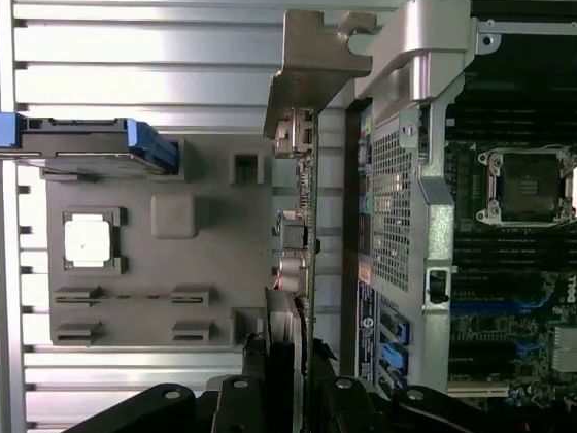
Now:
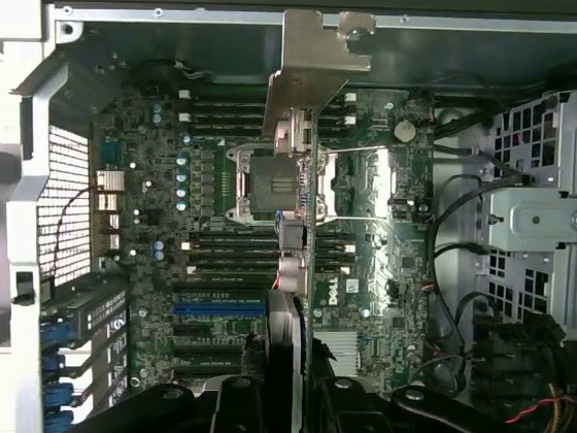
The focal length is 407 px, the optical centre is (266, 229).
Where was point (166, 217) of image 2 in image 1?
hidden
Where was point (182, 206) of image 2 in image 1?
hidden
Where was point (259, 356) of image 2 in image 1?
on the gripper
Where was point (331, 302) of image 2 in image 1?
[569, 300]
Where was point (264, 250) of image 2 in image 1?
[509, 249]
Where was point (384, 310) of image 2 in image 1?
out of view
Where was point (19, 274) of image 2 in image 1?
[432, 273]
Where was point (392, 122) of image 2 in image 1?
out of view
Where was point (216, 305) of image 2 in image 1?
[462, 303]
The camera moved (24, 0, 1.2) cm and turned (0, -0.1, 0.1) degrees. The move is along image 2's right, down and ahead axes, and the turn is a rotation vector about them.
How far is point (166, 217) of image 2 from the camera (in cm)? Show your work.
Match in image 1: hidden, so can't triangulate
Depth by eye ≈ 37.6 cm
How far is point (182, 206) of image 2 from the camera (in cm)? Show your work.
Match in image 1: hidden, so can't triangulate
Depth by eye ≈ 36.7 cm
